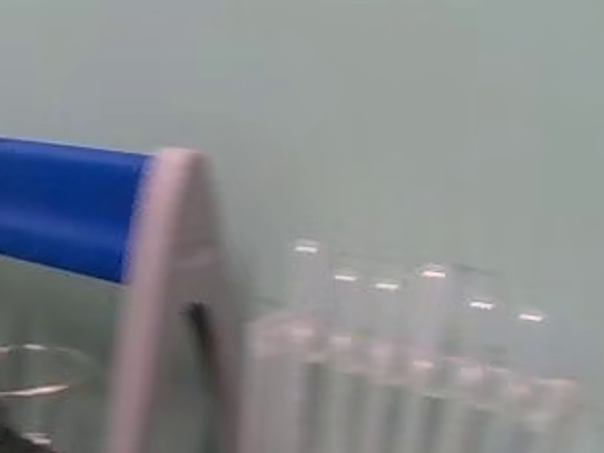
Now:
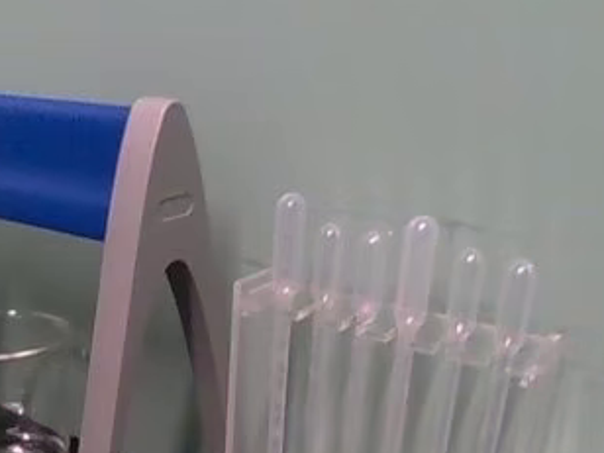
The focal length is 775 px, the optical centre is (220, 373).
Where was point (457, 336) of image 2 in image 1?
[470, 379]
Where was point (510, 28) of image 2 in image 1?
[519, 85]
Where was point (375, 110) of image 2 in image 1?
[389, 160]
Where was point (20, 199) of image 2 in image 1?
[47, 242]
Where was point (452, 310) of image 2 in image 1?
[464, 354]
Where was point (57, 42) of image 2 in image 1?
[83, 89]
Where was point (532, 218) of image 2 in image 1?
[541, 265]
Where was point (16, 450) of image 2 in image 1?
out of view
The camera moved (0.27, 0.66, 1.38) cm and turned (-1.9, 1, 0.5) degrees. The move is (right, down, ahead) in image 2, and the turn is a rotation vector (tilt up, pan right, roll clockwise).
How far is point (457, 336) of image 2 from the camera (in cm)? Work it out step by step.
Match in image 1: (470, 379)
Lens distortion: small
Without the rotation = (470, 379) rotated by (1.9, -1, -0.5) degrees = (455, 351)
Shift in y = 351 − 336 = 15 px
Pixels from centre = 351 − 373 = -22 px
Depth = (focal length × move down − pixels from centre × move ahead) ÷ shift = (775 × 0.66 − (-22) × 1.38) ÷ 15 = (511.5 − (-30.36)) ÷ 15 = 541.86 ÷ 15 = 36.1 cm
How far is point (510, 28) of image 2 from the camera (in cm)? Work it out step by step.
Match in image 1: (519, 85)
Lens distortion: small
Without the rotation = (519, 85) rotated by (1.9, -1, -0.5) degrees = (505, 55)
Shift in y = 55 − 28 = 27 px
Pixels from centre = 55 − 373 = -318 px
Depth = (focal length × move down − pixels from centre × move ahead) ÷ shift = (775 × 0.66 − (-318) × 1.38) ÷ 27 = (511.5 − (-438.84)) ÷ 27 = 950.34 ÷ 27 = 35.2 cm
